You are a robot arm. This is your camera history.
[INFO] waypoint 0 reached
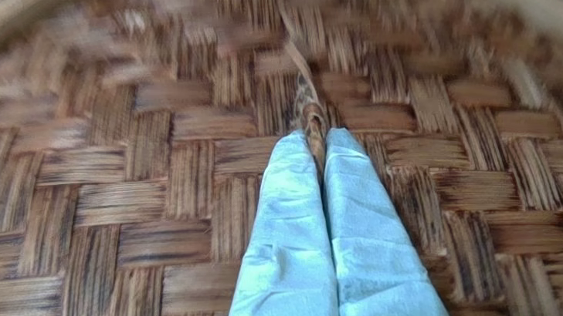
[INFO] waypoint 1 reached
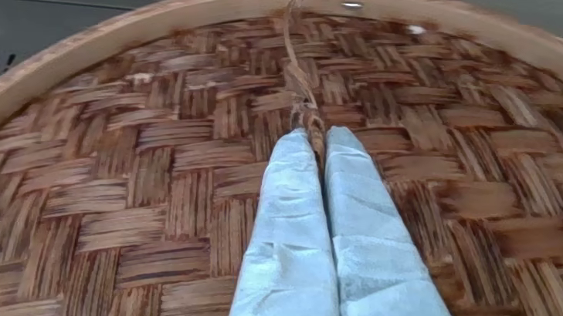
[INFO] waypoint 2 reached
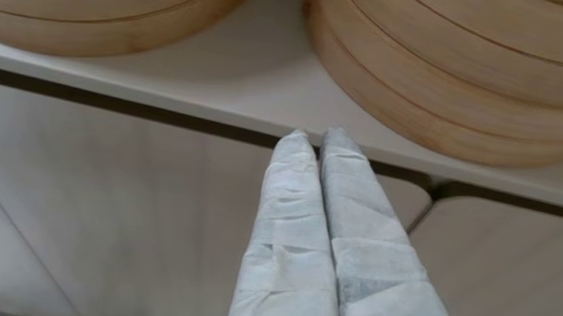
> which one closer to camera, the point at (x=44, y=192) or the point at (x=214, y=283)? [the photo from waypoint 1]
the point at (x=214, y=283)
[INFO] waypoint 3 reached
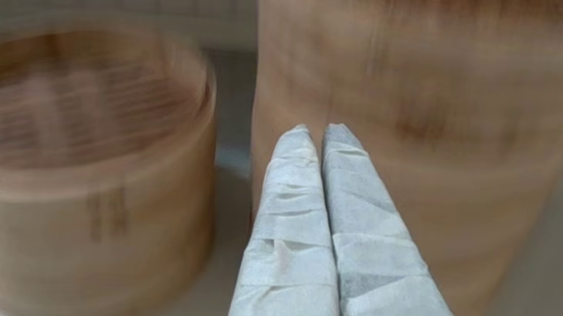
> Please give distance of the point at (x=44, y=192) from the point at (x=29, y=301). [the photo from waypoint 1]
42 millimeters
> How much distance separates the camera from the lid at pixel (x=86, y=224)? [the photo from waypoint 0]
162 millimeters
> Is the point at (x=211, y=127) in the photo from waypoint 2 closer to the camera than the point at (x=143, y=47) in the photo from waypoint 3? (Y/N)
Y
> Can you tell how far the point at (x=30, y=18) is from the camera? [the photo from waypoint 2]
287 millimeters
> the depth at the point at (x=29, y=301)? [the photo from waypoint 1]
146 millimeters
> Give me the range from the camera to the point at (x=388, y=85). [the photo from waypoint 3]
304 millimeters
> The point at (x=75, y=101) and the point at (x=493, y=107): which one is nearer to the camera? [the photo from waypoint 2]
the point at (x=493, y=107)
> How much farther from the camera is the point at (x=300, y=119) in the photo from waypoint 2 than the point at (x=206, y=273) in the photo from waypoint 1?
163 millimeters
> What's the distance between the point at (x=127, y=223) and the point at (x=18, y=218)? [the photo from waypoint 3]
77 millimeters
